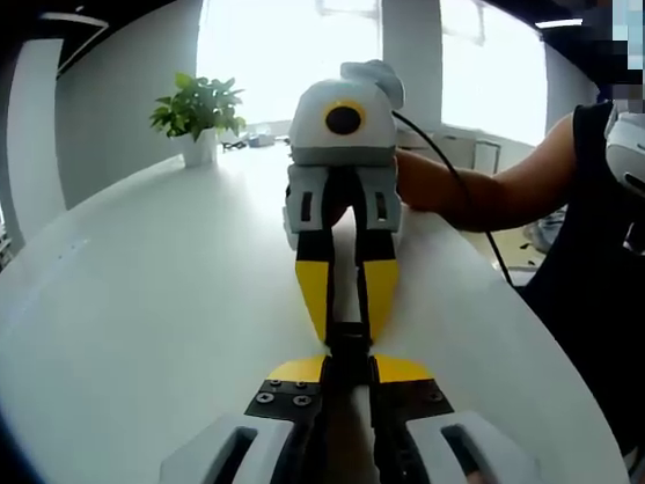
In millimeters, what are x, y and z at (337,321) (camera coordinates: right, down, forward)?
(10, 54, 163)

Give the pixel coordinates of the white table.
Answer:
(136, 322)

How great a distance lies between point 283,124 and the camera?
2.051 m

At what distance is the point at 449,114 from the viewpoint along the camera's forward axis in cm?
193.6

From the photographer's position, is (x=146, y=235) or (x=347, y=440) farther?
(x=146, y=235)

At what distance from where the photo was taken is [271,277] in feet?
0.689

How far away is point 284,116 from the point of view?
2.084 meters

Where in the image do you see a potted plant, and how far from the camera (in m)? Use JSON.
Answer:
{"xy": [198, 116], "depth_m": 0.669}

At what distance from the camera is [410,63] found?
1731mm

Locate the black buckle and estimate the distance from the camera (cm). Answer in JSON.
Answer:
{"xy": [347, 339], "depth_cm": 13.4}

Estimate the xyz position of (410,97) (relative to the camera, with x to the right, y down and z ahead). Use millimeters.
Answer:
(793, -1354, 1901)

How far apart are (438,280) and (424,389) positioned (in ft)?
0.465

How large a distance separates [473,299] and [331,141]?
16.5cm

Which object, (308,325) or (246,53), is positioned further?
(246,53)

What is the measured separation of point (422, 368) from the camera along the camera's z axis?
8.4 cm

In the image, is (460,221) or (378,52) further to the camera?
(378,52)

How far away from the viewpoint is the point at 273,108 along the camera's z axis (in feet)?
6.694

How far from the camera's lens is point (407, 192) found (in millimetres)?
298

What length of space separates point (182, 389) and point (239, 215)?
0.262 metres

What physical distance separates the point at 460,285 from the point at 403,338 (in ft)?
0.269
